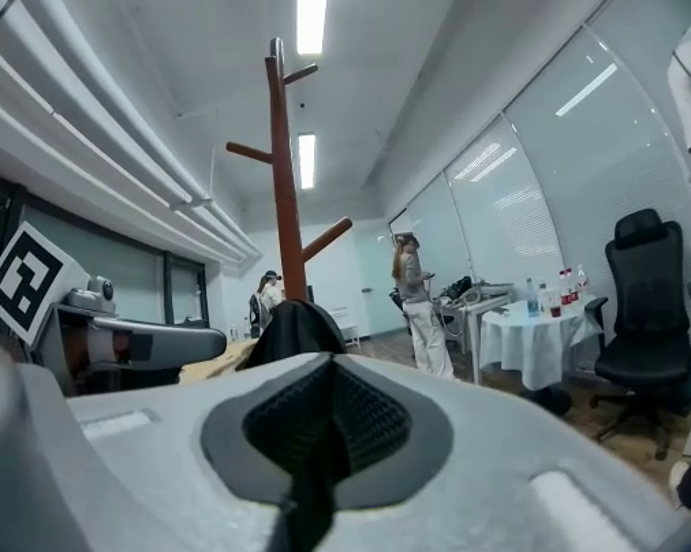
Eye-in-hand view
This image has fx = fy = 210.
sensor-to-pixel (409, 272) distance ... 2.16m
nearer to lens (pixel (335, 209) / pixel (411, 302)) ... Pixel (411, 302)
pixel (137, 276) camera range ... 1.59m
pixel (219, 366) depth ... 1.08m
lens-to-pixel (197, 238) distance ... 2.21m
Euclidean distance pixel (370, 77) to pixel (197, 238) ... 2.99m
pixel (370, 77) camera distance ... 1.87m
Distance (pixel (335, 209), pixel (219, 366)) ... 4.01m
